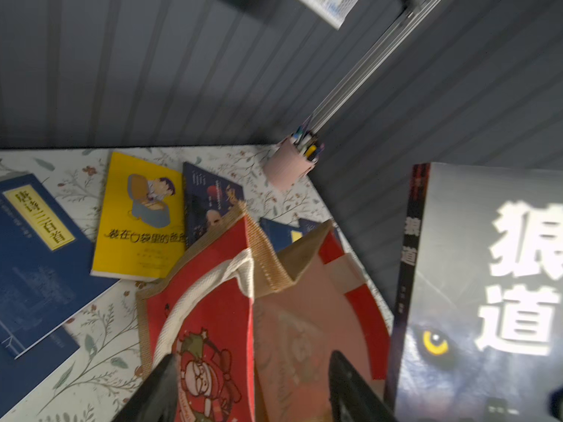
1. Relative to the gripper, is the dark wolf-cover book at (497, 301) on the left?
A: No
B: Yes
A
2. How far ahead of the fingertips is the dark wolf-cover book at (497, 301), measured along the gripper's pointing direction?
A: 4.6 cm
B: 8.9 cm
A
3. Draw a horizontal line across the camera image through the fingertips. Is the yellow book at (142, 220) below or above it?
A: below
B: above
B
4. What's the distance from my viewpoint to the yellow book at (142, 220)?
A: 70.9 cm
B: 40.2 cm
B
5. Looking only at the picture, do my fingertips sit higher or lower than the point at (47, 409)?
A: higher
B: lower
A
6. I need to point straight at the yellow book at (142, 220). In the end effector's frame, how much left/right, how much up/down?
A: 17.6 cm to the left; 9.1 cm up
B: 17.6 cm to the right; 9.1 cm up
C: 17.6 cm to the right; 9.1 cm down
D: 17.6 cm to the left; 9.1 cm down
D
